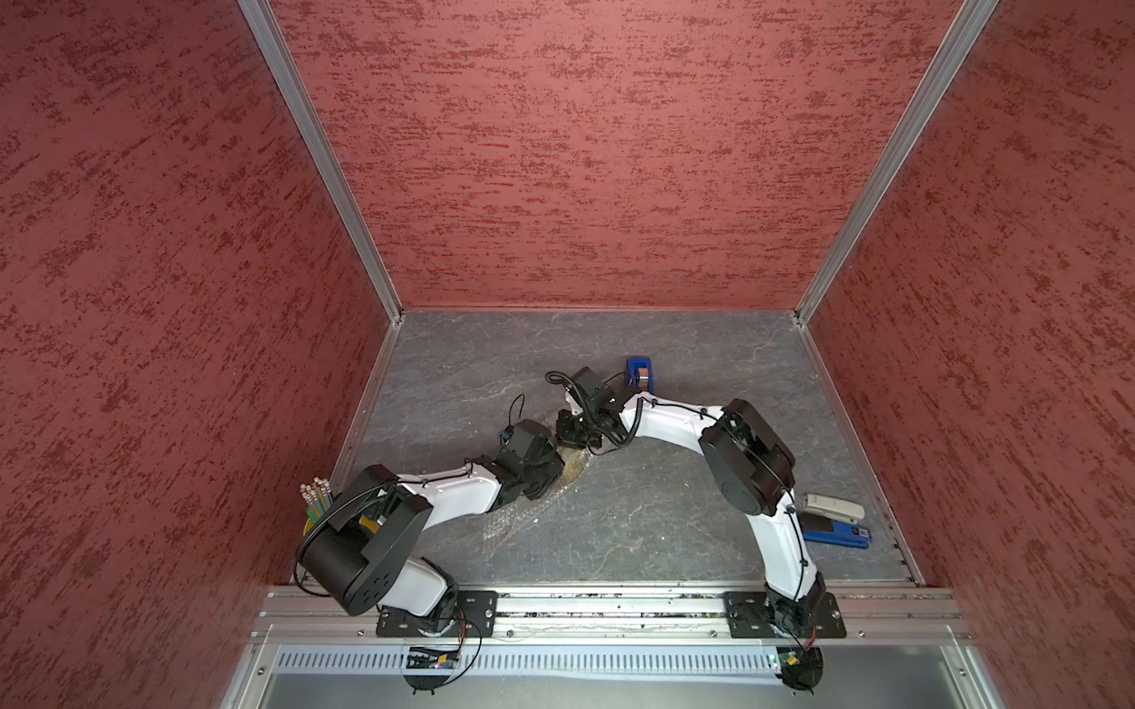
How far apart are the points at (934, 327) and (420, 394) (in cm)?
110.8
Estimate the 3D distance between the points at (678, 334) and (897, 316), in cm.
48.9
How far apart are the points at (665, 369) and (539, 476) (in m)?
0.47
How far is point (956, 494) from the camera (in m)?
0.77
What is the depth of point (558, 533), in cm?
84.9
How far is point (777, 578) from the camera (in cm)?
64.3
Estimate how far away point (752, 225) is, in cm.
104.8
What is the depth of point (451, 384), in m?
1.08
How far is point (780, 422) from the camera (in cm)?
101.5
